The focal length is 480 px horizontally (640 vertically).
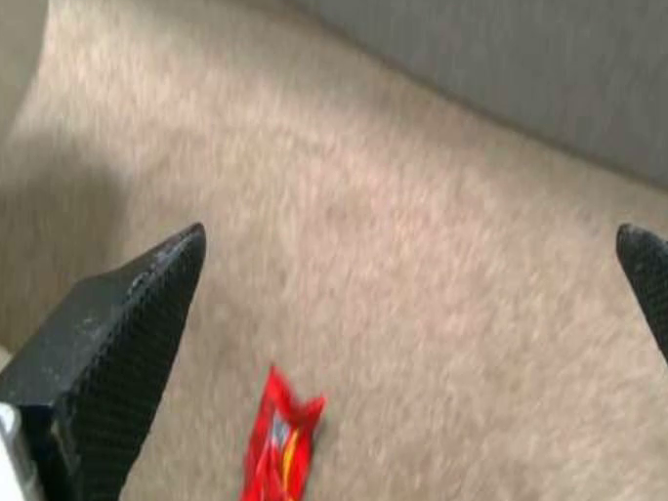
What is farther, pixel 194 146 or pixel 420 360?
pixel 194 146

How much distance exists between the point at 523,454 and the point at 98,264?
314 millimetres

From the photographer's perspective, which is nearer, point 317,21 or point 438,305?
point 438,305

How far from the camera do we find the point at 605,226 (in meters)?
0.378

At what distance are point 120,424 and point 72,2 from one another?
55.6 cm

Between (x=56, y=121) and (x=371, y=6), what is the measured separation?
0.293m

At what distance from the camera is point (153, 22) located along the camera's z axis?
0.518 metres

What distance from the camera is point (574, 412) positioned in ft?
1.009

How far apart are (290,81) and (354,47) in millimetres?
68

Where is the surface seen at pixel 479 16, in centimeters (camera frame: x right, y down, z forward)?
(11.0, -13.3, 34.8)

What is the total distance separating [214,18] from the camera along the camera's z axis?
1.715 feet

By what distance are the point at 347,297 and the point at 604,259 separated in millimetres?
207

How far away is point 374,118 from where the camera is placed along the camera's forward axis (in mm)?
444

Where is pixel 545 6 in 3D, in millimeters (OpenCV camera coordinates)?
(146, -126, 313)

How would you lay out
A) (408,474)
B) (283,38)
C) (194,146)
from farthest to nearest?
(283,38) → (194,146) → (408,474)

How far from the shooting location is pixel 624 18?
291 millimetres

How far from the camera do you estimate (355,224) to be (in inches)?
15.21

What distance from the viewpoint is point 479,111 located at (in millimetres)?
404

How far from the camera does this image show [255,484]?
0.275m

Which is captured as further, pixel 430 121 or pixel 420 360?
pixel 430 121

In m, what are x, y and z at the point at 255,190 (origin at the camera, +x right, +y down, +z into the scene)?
(-0.064, -0.038, 0.403)

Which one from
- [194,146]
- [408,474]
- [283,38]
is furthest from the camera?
[283,38]

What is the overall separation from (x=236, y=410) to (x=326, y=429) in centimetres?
5.8
